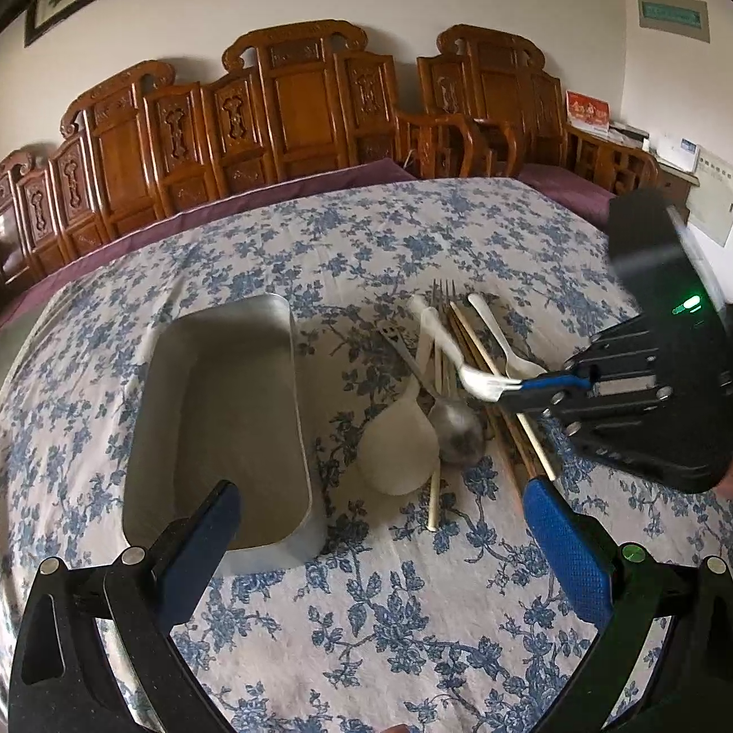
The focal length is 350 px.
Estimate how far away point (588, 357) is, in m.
0.183
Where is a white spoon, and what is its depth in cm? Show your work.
Position in the image: (397, 459)
Opposite edges: (369, 482), (428, 419)
Size in the image = sqrt((428 - 369)^2 + (482 - 419)^2) = 86 px
Real size ≈ 5.9 cm
Depth = focal length * real size / size in the image = 350 * 5.9 / 86 = 24.0 cm
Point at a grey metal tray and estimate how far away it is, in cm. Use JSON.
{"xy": [219, 413], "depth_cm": 26.6}
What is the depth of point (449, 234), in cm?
45.4
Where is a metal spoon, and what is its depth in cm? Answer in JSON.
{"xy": [460, 433], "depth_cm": 24.6}
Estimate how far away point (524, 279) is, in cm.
37.7
